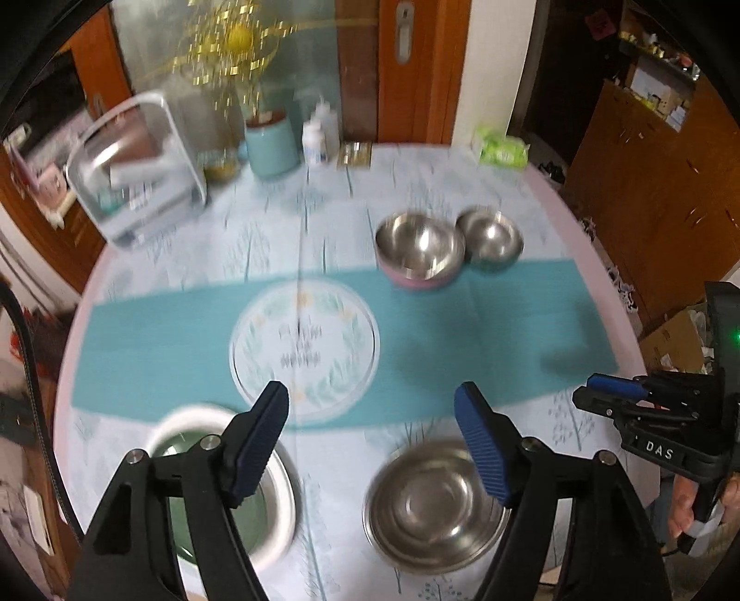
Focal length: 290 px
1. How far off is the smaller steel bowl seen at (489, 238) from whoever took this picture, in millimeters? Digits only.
407
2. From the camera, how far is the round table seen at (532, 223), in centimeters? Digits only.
47.7
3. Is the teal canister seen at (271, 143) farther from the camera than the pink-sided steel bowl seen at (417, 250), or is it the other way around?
teal canister
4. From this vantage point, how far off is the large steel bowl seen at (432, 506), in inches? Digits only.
10.3
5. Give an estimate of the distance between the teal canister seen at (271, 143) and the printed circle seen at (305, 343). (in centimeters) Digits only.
41.2
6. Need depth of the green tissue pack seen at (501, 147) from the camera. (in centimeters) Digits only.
55.2
